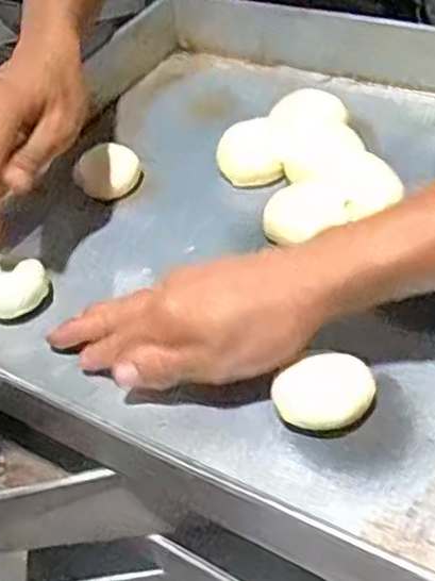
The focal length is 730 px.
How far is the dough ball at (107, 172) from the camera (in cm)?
60.2
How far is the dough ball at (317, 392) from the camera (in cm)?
41.3
